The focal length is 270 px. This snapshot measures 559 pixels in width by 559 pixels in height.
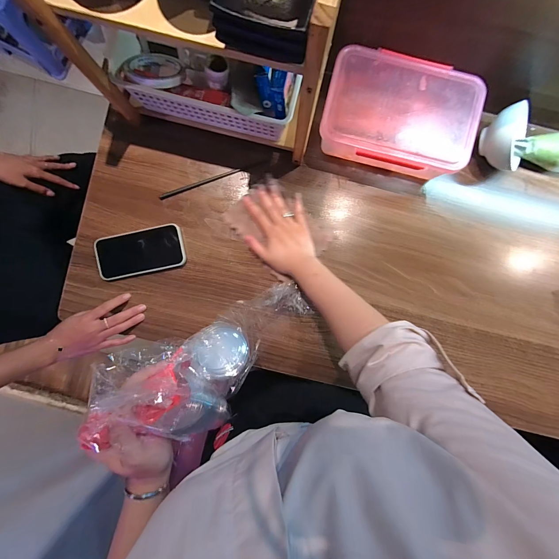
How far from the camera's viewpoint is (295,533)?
17.8cm

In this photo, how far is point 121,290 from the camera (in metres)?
0.54

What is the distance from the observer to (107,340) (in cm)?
51.1

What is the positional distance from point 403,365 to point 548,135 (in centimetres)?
54.4

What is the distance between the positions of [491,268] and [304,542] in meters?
0.57

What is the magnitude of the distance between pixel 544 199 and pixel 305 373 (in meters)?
0.59

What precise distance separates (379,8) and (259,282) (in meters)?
0.49

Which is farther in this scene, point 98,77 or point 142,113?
point 142,113

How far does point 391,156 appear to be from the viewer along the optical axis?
0.46 m

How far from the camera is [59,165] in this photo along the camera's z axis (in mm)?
654

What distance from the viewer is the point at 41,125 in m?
1.23

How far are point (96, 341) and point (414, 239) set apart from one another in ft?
2.07

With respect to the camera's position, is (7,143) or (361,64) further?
(7,143)

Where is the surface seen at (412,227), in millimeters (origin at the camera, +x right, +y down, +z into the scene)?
(262, -102, 541)

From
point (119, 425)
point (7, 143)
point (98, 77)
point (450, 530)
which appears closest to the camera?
point (450, 530)

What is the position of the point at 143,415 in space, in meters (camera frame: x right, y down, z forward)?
(-0.137, 0.137, 0.277)

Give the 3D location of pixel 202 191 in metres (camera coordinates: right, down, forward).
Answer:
(-0.151, -0.173, 0.537)

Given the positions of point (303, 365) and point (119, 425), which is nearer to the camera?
point (119, 425)

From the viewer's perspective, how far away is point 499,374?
54.6 centimetres

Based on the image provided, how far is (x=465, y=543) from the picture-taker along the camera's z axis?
6.00 inches

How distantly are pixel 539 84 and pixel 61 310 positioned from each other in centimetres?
95.6

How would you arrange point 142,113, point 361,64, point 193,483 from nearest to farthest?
point 193,483 < point 361,64 < point 142,113

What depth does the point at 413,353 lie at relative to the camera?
313mm
